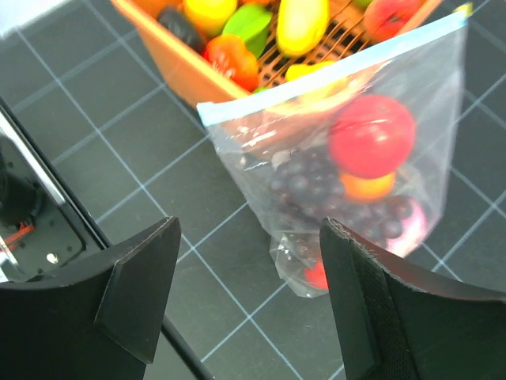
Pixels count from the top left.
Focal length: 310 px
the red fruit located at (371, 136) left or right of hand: right
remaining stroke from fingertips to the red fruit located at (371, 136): 0.13m
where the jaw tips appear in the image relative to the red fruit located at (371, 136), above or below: below
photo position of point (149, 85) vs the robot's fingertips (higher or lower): higher
